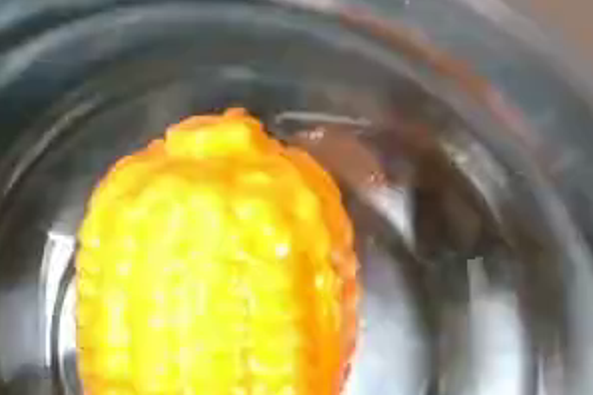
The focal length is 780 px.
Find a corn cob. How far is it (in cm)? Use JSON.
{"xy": [212, 308], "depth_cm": 10.9}
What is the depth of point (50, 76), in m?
0.19
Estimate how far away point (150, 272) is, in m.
0.11
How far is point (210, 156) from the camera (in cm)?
11.7
